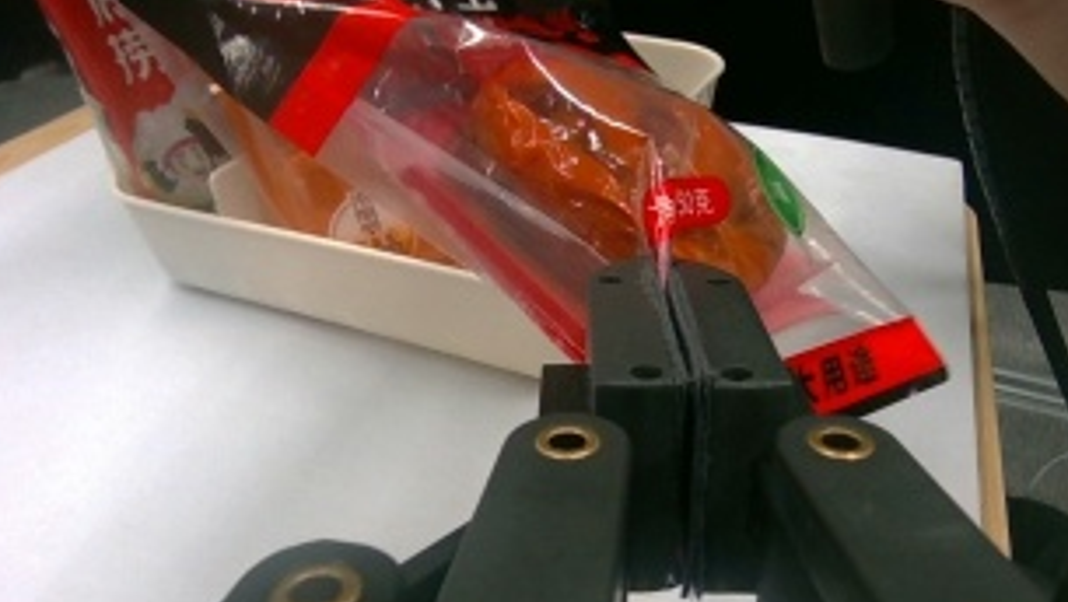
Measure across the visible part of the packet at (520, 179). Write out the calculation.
Real size ≈ 5.1 cm
Endpoints: (460, 258), (611, 61)
Size in pixels = √((611 - 460)² + (258 - 61)²) = 248 px
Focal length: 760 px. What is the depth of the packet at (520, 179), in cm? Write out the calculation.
Distance from the camera = focal length · real size / size in pixels = 760 · 5.1 / 248 = 15.6 cm
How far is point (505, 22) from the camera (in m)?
0.16
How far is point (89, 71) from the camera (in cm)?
27.5
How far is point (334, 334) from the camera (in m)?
0.32
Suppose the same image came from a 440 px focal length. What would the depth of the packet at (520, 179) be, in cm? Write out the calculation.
Distance from the camera = focal length · real size / size in pixels = 440 · 5.1 / 248 = 9.0 cm
